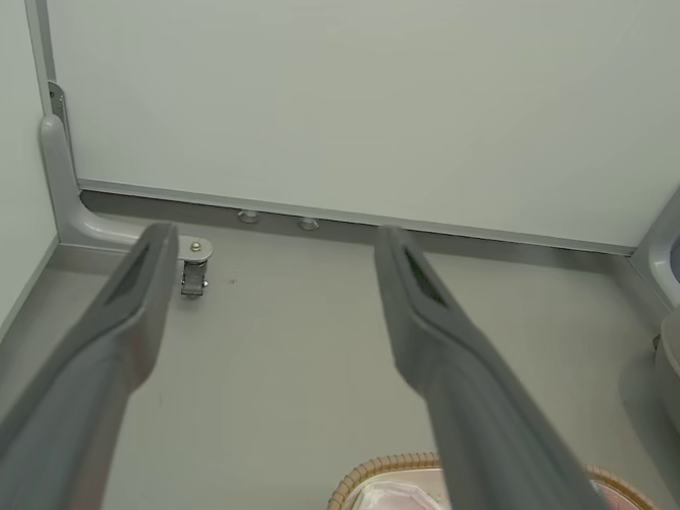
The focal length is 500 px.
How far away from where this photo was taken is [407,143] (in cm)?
68.7

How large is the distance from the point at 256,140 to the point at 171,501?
17.07 inches

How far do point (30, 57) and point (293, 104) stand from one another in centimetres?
31.1

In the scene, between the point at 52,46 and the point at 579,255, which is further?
the point at 579,255

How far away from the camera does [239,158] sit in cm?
67.1

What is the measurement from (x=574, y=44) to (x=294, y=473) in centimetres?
58.7

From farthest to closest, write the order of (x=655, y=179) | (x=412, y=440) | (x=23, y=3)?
(x=655, y=179)
(x=412, y=440)
(x=23, y=3)

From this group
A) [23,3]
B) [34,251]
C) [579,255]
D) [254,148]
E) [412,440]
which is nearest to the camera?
[23,3]

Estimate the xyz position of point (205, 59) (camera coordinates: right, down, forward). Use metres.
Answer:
(-0.160, -0.238, 0.572)

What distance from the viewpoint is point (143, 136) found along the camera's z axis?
628 millimetres

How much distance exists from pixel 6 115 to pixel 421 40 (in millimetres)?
461

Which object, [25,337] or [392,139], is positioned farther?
[392,139]

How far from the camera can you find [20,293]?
1.619 feet

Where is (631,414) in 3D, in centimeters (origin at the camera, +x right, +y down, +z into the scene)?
(36.6, 20.0, 70.0)

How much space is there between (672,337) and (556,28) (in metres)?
0.385

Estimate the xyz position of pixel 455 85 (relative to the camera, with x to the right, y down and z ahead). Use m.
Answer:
(0.145, -0.214, 0.639)

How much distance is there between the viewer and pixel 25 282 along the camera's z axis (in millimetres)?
500

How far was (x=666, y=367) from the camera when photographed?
2.117 ft

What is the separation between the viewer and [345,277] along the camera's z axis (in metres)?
0.757

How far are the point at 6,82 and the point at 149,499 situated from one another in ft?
1.353

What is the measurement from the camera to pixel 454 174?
73.1 cm

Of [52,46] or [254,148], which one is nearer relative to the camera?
[52,46]

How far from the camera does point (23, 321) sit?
1.832 feet
